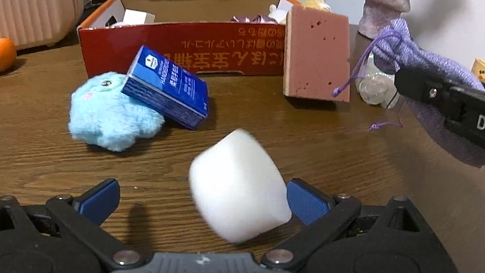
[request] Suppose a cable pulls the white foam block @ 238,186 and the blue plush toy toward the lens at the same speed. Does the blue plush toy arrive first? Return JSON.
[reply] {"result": "no"}
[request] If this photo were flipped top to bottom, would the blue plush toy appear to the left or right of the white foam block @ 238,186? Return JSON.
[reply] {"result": "left"}
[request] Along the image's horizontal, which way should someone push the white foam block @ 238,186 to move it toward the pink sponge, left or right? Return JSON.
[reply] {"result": "right"}
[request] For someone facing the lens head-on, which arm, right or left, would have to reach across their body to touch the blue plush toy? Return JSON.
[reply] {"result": "left"}
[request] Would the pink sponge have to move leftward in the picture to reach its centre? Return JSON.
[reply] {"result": "yes"}
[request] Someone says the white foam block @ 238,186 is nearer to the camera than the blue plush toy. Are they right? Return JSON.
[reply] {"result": "yes"}
